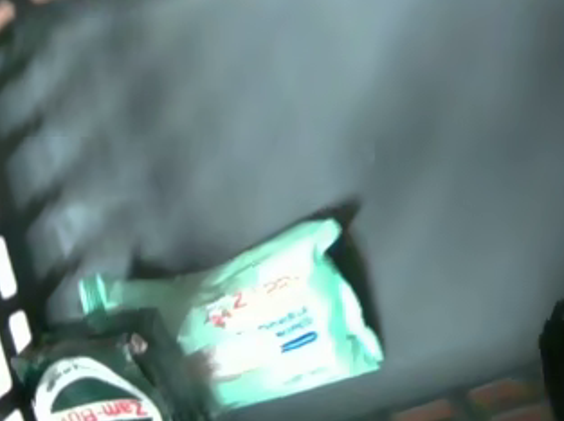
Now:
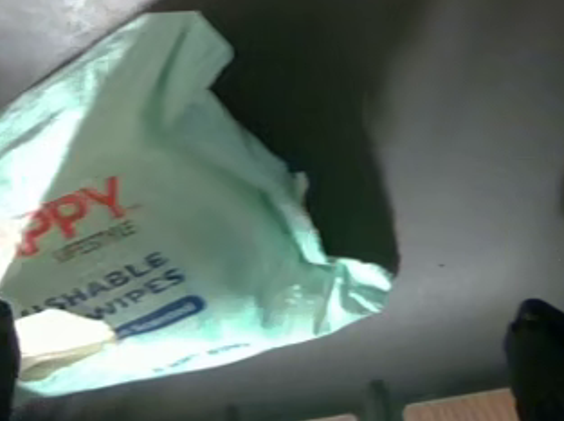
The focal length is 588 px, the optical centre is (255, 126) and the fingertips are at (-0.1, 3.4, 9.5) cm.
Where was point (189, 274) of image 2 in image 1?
[314, 320]
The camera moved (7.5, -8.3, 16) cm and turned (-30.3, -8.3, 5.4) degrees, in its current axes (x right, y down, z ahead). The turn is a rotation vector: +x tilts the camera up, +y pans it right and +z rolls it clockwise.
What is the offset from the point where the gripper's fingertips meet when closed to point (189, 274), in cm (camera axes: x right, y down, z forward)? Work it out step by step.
Same point in image 1: (314, 320)
Lens distortion: small
With the camera's turn undone = (314, 320) rotated by (30.3, 8.3, -5.4) degrees = (404, -9)
Disparity in y = -9 - 274 = -283 px
Pixels from centre = -9 - 126 = -135 px
Depth = (focal length · move down - pixels from centre · move ahead) / disparity = (588 · (-8.3) - (-135) · 16) / (-283) = (-4880.4 - (-2160)) / (-283) = -2720.4 / (-283) = 9.6 cm
Right of the camera = (x - centre x) · depth / focal length = (189 - 255) · 9.6 / 588 = -1.1 cm
Down from the camera = (y - centre y) · depth / focal length = (274 - 126) · 9.6 / 588 = 2.4 cm
From the fingertips = (right, down, depth) - fingertips = (-1.1, 2.4, 9.6) - (-0.1, 3.4, 9.5) = (-1.0, -1.0, 0.1) cm
Would the fingertips close on that exact spot? yes
